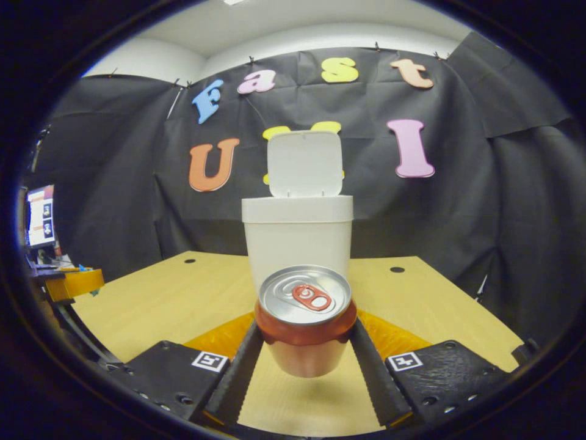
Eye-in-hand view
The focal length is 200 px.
1. What is the true 3D distance from pixel (425, 320) to the red pop can @ (305, 319)?
approximately 39.0 cm
2. I want to know how far the red pop can @ (305, 319) is from the camera.
approximately 8.8 cm
3. Is it the case that pixel (159, 311) lies farther from the camera than pixel (300, 295)? (yes/no)
yes
4. Need depth of pixel (197, 187) from the camera.
approximately 92.7 cm
5. How far is pixel (441, 265) from where the picture was taken?
approximately 63.7 cm
6. is pixel (425, 320) closer than 67 cm to the camera
(yes/no)
yes
